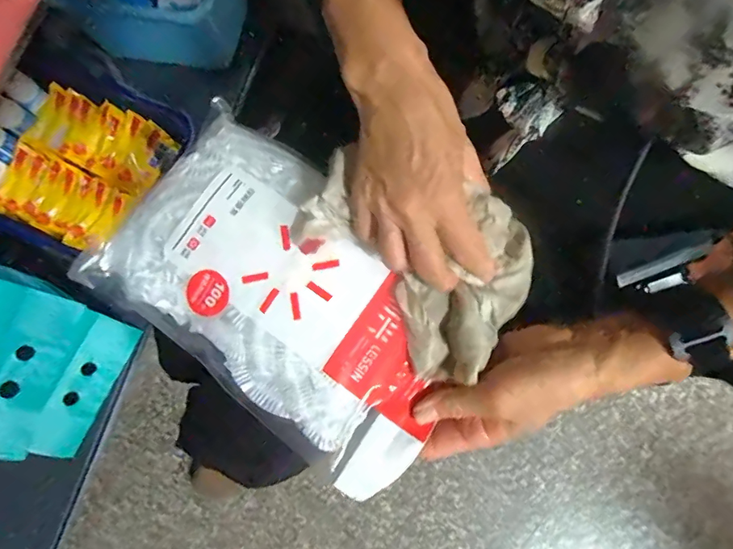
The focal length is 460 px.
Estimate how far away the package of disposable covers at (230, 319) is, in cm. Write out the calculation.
Opposite edges: (131, 210), (424, 444)
Actual size ≈ 27.9 cm
Apparent size = √((424 - 131)² + (444 - 210)²) = 375 px
Distance from the camera = focal length × actual size / apparent size = 460 × 27.9 / 375 = 34.2 cm
